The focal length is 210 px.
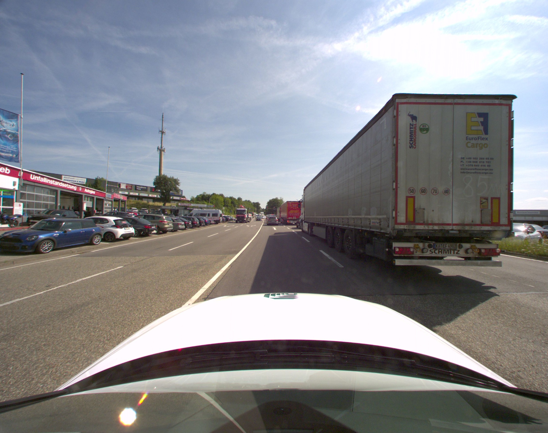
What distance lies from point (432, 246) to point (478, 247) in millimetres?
1011

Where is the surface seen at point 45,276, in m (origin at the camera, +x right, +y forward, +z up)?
(-6.41, 5.67, -1.68)

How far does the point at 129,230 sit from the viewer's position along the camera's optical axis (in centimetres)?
1380

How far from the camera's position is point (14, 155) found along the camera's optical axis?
1582cm

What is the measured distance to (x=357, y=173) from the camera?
248 inches

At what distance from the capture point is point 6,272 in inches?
244

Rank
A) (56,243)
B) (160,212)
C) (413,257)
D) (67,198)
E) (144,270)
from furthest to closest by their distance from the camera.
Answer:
(160,212), (67,198), (56,243), (144,270), (413,257)

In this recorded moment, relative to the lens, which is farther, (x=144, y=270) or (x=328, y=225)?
(x=328, y=225)

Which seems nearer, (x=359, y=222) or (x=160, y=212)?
(x=359, y=222)

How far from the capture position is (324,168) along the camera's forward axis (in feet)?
34.7

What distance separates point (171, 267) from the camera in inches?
252

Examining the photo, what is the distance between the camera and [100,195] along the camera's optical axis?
1257 inches

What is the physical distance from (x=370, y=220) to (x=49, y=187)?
28725mm

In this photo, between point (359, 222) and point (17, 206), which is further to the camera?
point (17, 206)

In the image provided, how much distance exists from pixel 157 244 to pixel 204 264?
691 cm

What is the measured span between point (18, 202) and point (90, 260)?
631 inches

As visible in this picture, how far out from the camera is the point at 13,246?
27.4 ft

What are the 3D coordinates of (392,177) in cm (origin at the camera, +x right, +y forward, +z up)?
(247, 442, 80)

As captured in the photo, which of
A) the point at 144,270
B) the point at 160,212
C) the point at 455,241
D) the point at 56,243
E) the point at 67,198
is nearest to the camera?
the point at 455,241

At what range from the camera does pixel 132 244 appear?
39.3 feet

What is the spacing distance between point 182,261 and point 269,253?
3.22 meters

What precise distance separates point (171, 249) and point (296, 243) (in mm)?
6388

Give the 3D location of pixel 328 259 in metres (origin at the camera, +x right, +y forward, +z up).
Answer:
(1.75, 7.02, -1.50)
